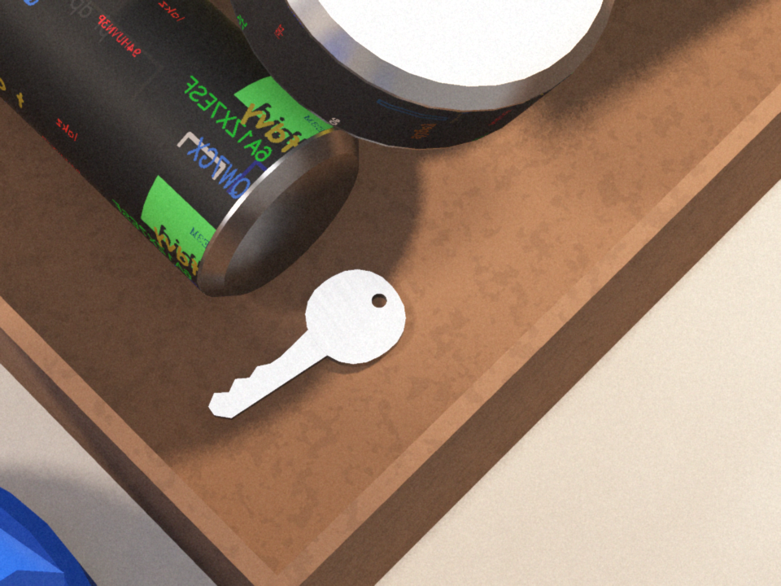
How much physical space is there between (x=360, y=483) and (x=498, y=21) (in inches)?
4.70

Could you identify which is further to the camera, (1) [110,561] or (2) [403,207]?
(2) [403,207]

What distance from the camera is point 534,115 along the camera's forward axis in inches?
17.78

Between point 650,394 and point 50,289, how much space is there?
153 mm

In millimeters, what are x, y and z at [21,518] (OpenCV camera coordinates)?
(-82, 50, 381)

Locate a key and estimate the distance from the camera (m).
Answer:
(329, 336), 0.426 m

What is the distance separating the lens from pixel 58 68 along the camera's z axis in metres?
0.403

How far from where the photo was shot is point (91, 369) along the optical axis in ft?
1.398

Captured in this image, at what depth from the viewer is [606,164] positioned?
447 mm

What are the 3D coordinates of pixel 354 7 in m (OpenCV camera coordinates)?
(-0.007, -0.059, 0.355)

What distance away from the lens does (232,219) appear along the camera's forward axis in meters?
0.388

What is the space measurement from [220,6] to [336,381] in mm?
111

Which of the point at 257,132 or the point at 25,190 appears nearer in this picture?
the point at 257,132

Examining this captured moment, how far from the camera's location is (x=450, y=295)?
43.4 cm

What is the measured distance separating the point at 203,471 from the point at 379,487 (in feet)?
0.284

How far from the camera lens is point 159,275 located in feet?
1.427

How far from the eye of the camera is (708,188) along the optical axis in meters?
0.371

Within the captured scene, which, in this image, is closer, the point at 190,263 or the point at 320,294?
the point at 190,263
